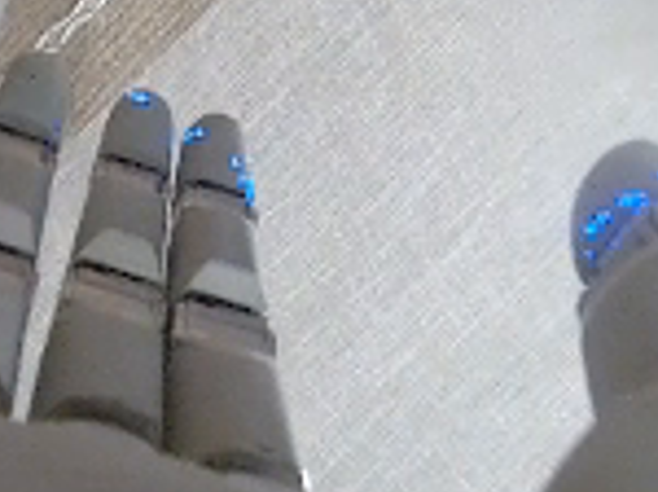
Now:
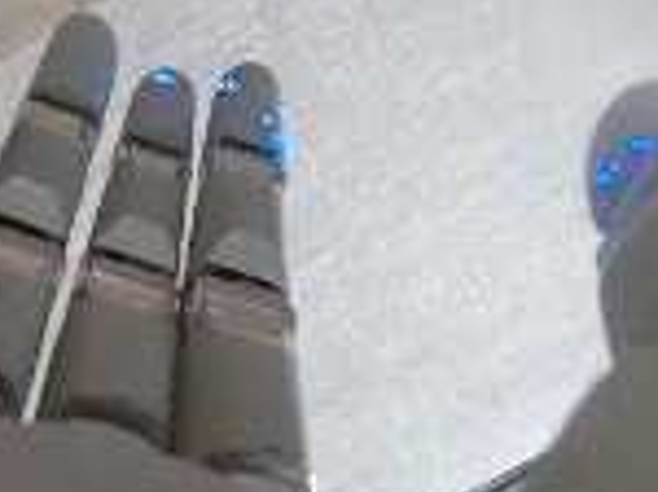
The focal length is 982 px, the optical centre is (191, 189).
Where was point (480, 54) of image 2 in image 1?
out of view
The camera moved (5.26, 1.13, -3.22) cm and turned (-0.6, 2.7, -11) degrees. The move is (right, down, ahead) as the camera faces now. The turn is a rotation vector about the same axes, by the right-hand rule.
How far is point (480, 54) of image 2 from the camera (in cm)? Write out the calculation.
In image 1: out of view, so can't triangulate
Depth ≈ 73.8 cm
